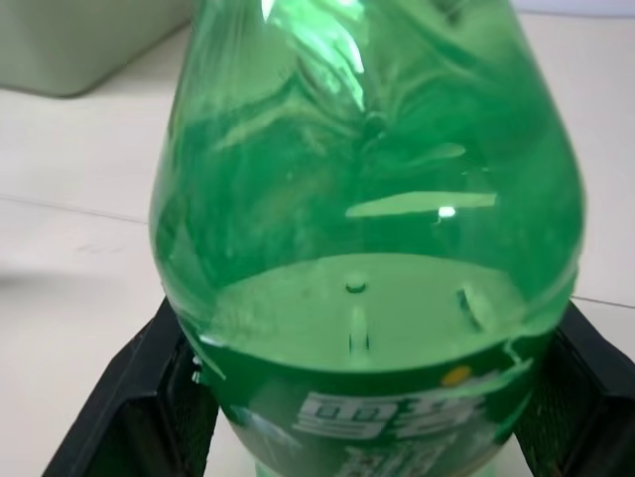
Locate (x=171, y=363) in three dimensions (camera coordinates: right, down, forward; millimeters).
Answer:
(-23, 20, 63)

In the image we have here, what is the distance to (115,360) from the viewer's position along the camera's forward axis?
0.065 meters

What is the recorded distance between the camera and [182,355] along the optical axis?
0.065m

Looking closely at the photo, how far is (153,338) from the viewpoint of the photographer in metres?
0.067

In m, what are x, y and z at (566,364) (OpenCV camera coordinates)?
(0.043, 0.021, 0.066)

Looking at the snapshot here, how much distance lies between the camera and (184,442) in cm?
6.7

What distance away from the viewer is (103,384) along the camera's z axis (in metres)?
0.061

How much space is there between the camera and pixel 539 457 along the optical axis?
0.071m

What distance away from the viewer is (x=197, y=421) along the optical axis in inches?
2.69

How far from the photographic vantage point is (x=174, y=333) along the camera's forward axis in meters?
0.066

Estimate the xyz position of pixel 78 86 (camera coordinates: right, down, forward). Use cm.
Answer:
(-20.6, -13.7, 34.5)

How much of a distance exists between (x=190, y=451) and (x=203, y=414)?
0.040 ft

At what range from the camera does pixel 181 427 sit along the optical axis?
66 millimetres
